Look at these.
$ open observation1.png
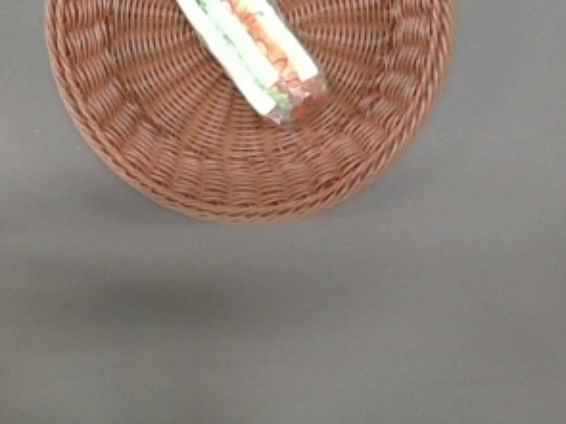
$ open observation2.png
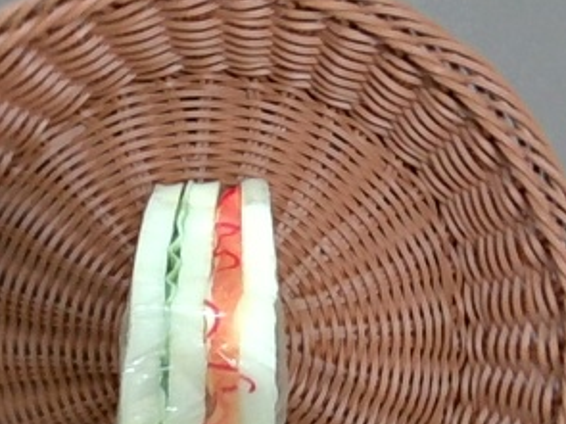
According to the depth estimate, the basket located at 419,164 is 31.3 centimeters from the camera.
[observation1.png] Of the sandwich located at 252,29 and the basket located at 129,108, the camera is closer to the sandwich.
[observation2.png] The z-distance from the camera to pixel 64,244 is 30.4 centimeters.
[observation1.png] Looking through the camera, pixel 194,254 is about 64.5 centimeters away.
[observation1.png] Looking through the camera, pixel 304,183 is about 59.3 centimeters away.
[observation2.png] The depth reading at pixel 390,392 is 31.5 centimeters.
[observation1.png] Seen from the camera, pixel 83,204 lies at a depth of 63.0 centimeters.
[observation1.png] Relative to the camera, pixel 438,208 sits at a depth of 64.1 centimeters.
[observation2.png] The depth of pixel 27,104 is 28.8 centimeters.
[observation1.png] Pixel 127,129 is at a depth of 58.6 centimeters.
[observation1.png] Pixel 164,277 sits 65.1 centimeters from the camera.
